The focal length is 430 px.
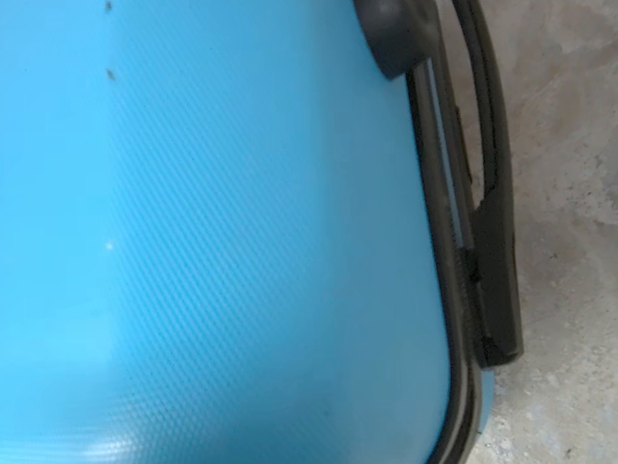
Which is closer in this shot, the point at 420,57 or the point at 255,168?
the point at 255,168

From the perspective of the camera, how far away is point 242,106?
83 millimetres

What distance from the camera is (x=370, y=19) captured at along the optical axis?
0.109m

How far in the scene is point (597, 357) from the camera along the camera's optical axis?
0.674ft

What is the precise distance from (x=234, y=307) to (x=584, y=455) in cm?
20.4

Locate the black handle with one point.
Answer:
(493, 175)

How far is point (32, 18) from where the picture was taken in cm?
10.6

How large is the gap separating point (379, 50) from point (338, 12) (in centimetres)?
1.3

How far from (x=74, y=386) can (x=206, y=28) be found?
0.215ft

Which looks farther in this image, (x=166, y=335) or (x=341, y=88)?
(x=341, y=88)

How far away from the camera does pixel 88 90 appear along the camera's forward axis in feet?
0.285

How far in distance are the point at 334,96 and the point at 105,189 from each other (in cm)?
4.7

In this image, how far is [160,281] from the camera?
7.2cm

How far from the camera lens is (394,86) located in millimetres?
122

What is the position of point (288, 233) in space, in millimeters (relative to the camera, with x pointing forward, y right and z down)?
(78, -4, 1)

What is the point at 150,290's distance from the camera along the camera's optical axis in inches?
2.81

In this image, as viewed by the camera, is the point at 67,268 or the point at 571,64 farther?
the point at 571,64

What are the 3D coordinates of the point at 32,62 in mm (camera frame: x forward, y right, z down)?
(101, -63, -35)
